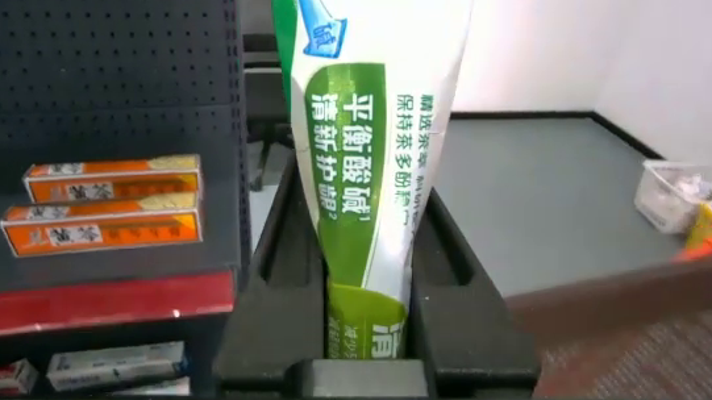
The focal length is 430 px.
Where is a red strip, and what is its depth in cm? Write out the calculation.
Location: (146, 300)
Edges: (65, 288), (69, 327)
Apparent size = sqrt((69 - 65)^2 + (327 - 288)^2) = 39 px
Physical size: about 4.1 cm
Distance = focal length * physical size / apparent size = 430 * 4.1 / 39 = 45.2 cm
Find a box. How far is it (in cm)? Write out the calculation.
Location: (48, 229)
Edges: (5, 232), (200, 216)
Apparent size = sqrt((200 - 5)^2 + (232 - 216)^2) = 196 px
Physical size: about 19.3 cm
Distance = focal length * physical size / apparent size = 430 * 19.3 / 196 = 42.3 cm
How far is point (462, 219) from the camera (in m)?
2.166
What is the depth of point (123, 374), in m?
0.743
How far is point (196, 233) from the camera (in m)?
0.473
